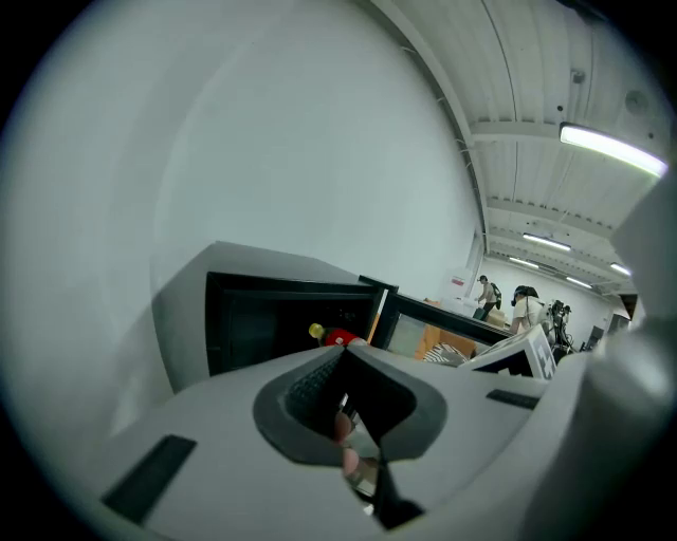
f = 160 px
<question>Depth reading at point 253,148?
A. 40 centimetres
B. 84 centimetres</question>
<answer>A</answer>
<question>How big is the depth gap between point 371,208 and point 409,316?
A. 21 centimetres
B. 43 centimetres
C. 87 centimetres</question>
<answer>B</answer>
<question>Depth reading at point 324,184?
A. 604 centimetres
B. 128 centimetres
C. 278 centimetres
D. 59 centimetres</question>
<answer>D</answer>
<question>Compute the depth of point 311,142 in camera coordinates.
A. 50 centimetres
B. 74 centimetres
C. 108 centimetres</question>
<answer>A</answer>
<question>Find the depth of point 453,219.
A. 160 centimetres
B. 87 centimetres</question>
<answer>A</answer>
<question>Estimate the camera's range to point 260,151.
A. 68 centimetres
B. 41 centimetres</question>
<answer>B</answer>
